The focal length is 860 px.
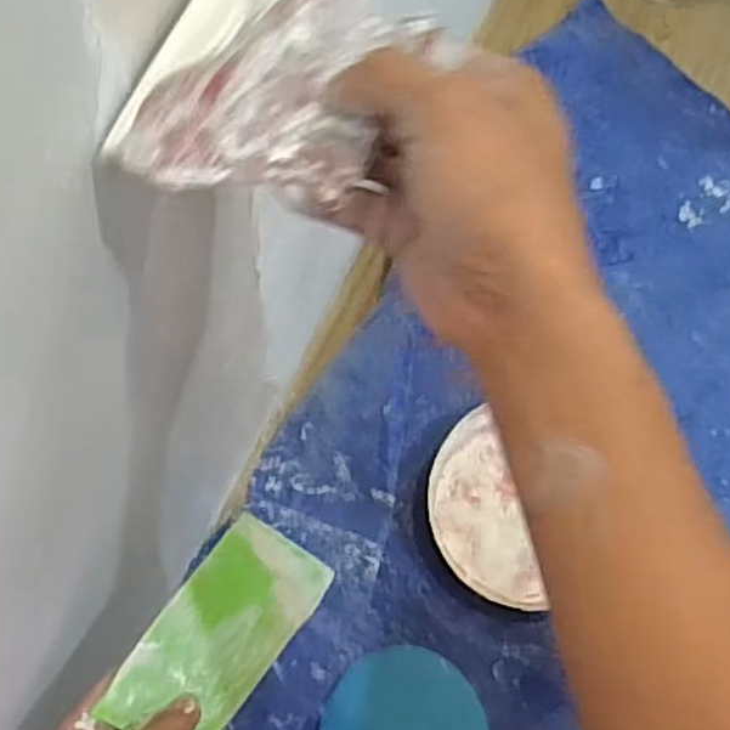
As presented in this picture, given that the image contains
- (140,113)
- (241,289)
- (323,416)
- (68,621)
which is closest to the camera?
(140,113)

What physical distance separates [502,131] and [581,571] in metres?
0.156

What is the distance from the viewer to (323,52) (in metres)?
0.356

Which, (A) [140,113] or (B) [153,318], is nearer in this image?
(A) [140,113]

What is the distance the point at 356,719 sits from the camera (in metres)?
0.761

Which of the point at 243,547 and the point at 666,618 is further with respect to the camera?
the point at 243,547

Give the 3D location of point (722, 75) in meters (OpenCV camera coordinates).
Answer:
(0.424, -0.338, 1.094)

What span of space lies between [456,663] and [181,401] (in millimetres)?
388

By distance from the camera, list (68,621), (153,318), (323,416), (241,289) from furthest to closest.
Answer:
(323,416), (241,289), (68,621), (153,318)

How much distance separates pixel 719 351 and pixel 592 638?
715 millimetres

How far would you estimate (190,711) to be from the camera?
1.592 ft

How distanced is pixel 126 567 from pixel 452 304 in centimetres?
39.6

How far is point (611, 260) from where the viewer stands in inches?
39.89

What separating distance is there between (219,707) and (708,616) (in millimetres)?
328

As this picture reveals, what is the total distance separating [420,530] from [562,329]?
1.781ft

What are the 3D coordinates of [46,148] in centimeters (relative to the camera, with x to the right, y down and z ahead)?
(-11.9, -7.9, 32.2)

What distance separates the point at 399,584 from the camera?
32.03 inches

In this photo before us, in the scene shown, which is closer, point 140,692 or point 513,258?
point 513,258

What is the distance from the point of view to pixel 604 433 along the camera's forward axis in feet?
0.975

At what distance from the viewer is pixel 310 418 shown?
33.71 inches

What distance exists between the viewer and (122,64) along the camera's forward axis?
349 mm

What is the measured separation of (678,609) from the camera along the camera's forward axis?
297mm

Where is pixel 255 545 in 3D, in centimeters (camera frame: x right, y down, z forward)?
(-7.1, 11.9, 54.4)
